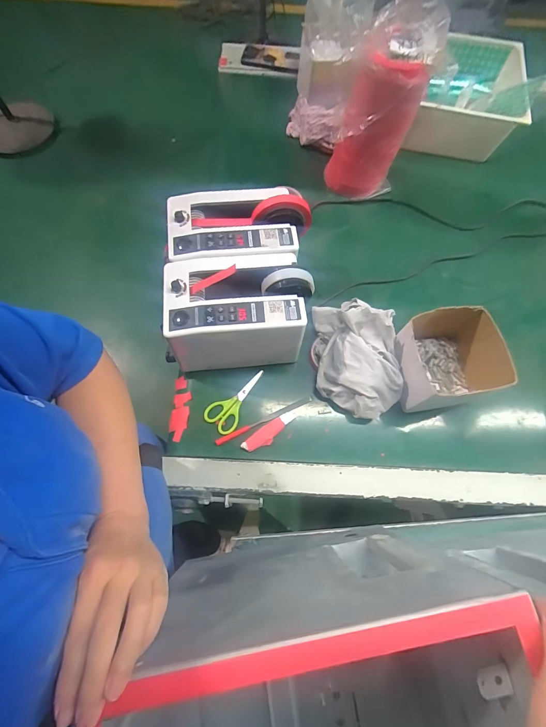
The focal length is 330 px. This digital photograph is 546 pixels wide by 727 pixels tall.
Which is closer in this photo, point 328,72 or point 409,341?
point 409,341

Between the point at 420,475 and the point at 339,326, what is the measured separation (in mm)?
286

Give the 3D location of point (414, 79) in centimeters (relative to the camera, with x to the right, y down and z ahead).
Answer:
(23.6, -47.5, 55.1)

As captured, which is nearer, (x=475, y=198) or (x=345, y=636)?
(x=345, y=636)

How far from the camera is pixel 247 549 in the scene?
19.43 inches

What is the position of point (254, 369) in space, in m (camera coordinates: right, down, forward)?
(-0.034, 0.012, 0.595)

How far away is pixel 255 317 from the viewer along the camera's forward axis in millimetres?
480

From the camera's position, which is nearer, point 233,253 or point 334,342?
point 233,253

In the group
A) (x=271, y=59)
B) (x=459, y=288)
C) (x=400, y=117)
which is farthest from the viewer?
(x=271, y=59)

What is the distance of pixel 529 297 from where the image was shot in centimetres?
67.8

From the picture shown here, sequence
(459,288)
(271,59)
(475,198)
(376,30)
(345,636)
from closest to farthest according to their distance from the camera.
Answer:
(345,636) < (376,30) < (459,288) < (475,198) < (271,59)

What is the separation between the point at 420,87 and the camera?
0.560 metres

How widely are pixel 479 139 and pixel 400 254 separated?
0.364 metres

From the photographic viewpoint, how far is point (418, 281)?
0.672 metres

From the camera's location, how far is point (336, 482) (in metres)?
0.532

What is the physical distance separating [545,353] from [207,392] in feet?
2.076

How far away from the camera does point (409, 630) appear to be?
0.218 meters

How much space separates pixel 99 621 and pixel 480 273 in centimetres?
80.8

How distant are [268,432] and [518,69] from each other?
1.059 m

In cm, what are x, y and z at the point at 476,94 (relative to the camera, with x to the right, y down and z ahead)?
(47.1, -62.2, 76.1)

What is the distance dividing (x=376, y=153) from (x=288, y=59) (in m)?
0.488

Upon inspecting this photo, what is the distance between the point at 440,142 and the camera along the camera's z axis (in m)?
0.789

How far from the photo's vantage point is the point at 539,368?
62.0cm
